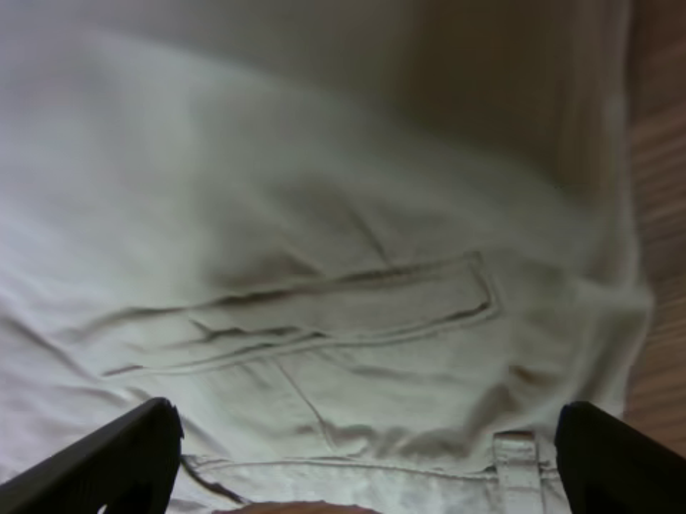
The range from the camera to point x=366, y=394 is 7.0 in.
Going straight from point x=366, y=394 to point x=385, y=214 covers 3.1 in.
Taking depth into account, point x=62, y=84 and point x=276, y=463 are 6.8 in apart.
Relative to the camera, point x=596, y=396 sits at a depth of 6.3 in.
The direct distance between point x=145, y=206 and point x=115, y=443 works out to 3.6 in.
